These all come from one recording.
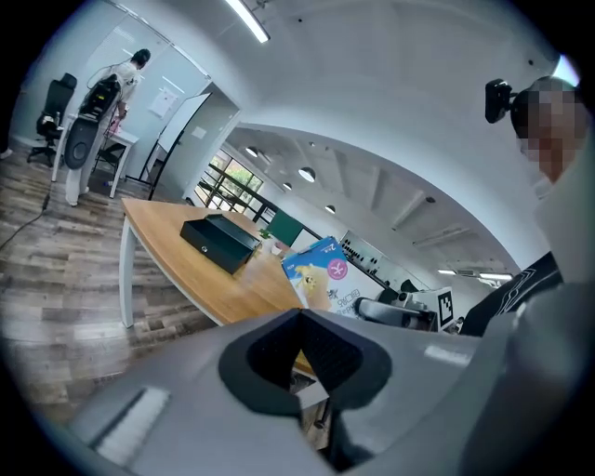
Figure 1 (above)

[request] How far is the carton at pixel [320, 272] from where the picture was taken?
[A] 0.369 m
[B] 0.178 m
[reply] B
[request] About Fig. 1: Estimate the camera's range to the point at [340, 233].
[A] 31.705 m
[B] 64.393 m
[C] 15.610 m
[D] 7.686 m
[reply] D
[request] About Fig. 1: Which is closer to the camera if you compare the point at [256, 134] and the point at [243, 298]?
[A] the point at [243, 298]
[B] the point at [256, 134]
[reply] A
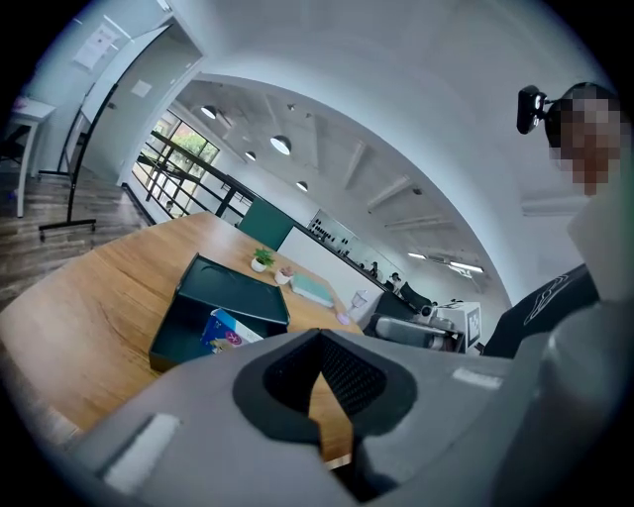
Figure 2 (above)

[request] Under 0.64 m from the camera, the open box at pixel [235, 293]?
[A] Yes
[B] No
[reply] A
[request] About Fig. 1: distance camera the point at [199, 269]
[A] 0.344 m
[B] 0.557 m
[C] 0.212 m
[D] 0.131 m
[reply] A
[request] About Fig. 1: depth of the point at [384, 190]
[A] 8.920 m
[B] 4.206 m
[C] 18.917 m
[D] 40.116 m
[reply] B
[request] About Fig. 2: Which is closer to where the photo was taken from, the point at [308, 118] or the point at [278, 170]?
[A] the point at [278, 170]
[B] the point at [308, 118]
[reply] B
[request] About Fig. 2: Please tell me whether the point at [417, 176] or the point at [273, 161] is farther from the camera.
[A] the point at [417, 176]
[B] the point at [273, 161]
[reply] B
